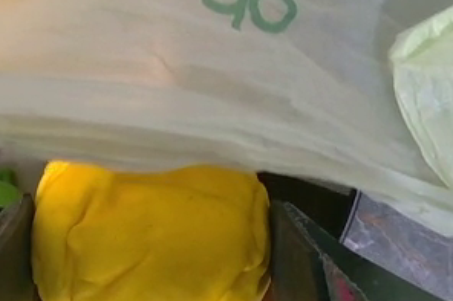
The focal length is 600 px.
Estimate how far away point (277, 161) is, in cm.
10.2
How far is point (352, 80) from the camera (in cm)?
10.9
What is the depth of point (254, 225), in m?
0.135
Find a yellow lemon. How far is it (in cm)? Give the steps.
Location: (150, 254)
Edges: (36, 286), (263, 295)
Size in pixels = √((263 - 36)² + (295 - 286)²) = 227 px
Real size ≈ 5.1 cm
Depth = focal length · real size / size in pixels = 600 · 5.1 / 227 = 13.5 cm
